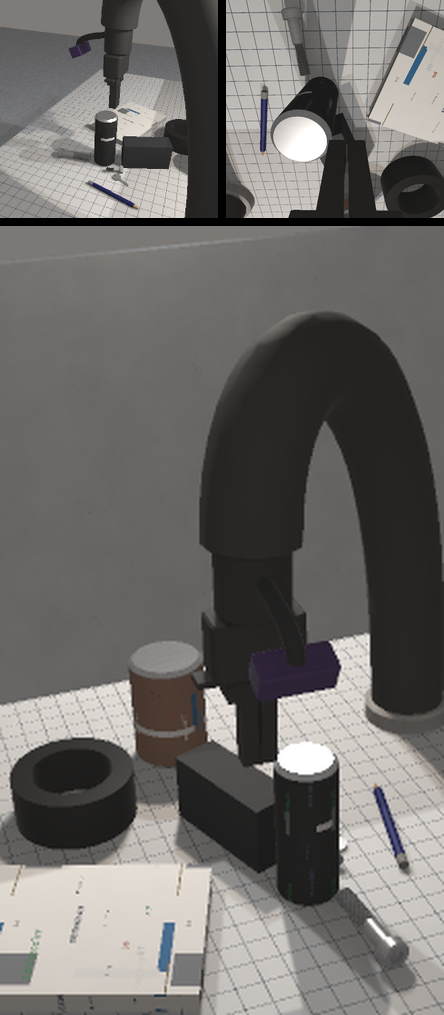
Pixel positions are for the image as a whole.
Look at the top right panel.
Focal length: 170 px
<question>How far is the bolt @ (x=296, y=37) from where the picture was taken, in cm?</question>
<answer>22 centimeters.</answer>
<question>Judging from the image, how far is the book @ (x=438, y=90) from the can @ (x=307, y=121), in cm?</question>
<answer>21 centimeters.</answer>
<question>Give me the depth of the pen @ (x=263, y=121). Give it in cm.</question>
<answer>28 centimeters.</answer>
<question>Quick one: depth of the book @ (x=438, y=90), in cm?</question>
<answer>23 centimeters.</answer>
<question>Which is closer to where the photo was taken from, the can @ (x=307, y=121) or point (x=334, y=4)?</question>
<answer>The can @ (x=307, y=121).</answer>
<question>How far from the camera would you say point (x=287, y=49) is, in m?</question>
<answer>0.24 meters.</answer>
